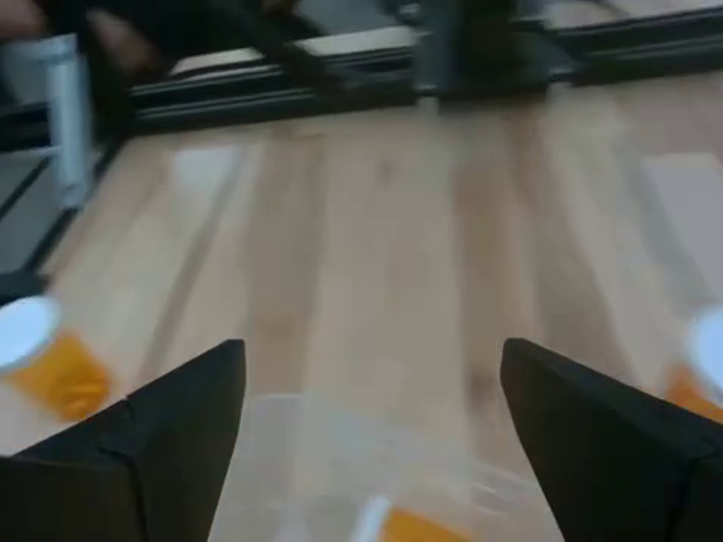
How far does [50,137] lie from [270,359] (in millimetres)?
405

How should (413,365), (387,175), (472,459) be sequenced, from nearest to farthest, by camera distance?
(472,459), (413,365), (387,175)

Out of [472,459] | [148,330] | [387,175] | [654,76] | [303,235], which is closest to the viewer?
[472,459]

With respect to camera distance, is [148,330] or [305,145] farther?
[305,145]

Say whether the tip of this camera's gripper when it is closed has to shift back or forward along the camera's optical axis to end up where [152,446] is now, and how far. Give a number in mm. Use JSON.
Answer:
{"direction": "back", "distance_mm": 48}

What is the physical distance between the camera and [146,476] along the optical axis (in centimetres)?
6.0

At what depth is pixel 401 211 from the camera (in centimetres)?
35.5

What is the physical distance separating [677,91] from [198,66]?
1.535 ft

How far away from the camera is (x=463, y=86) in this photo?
42.5 cm

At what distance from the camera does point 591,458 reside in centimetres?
7.8

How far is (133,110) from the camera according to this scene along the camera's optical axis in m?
0.48

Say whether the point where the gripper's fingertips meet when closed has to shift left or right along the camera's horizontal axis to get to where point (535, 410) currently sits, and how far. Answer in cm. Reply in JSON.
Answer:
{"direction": "right", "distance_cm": 2.9}

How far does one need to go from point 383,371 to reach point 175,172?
28.7cm

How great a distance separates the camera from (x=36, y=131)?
19.88 inches

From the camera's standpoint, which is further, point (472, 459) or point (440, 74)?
point (440, 74)

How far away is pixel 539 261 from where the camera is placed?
30.6 centimetres

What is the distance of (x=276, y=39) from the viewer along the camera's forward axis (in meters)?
0.42

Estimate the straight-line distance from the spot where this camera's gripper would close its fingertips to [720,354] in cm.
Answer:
14.0

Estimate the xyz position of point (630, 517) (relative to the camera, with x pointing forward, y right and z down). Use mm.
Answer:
(70, 37, 34)

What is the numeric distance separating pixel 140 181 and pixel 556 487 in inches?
17.25

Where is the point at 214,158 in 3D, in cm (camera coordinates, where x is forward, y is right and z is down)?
(44.3, -13.6, -10.3)

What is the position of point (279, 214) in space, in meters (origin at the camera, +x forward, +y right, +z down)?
(0.374, -0.064, -0.043)

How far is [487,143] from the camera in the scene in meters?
0.40

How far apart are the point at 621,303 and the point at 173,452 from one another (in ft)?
0.88

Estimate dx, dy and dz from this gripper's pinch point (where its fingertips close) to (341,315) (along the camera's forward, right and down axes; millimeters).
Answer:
(189, -16, 7)

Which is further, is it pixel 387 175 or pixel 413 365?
pixel 387 175

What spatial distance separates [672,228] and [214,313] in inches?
11.38
